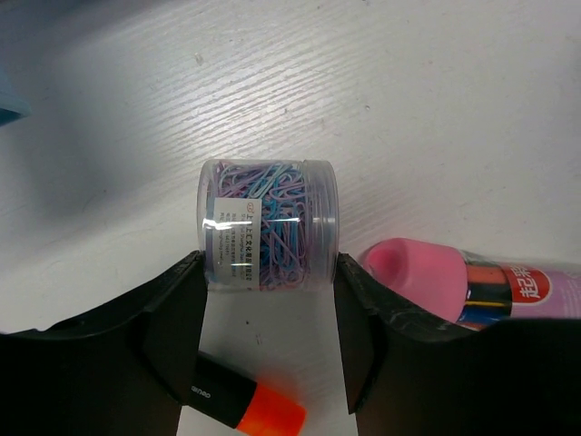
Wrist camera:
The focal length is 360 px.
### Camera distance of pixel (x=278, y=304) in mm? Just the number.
197

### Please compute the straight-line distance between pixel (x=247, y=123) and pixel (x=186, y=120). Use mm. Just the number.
31

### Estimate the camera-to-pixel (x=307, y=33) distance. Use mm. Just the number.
182

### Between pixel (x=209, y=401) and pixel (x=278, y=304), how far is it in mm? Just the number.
62

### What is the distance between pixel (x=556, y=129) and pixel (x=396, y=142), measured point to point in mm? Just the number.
91

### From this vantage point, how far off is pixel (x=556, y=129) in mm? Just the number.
194

